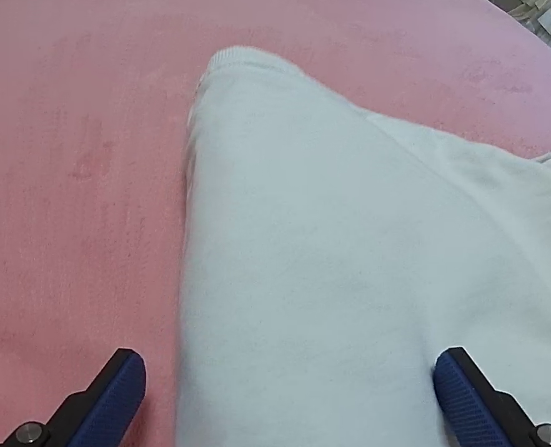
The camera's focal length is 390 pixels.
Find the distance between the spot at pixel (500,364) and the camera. The camera is separated from the spot at pixel (500,364) by 117 mm.
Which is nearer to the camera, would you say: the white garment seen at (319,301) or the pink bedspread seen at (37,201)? Weighing the white garment seen at (319,301) against the pink bedspread seen at (37,201) for camera distance, the nearer is the white garment.
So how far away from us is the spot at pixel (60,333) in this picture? Measured from the camera, the spot at pixel (60,333) is 128 mm away.
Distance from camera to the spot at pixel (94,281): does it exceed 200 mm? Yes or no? no
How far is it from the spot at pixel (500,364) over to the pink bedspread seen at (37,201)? The straight-line distance between the spot at pixel (500,364) and the pink bedspread seen at (37,201) is 219 mm.
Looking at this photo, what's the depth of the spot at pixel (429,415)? The distance between the lens and the spot at pixel (429,415) is 92 mm.
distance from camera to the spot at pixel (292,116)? The distance from the camera to the spot at pixel (292,116) is 157 mm.
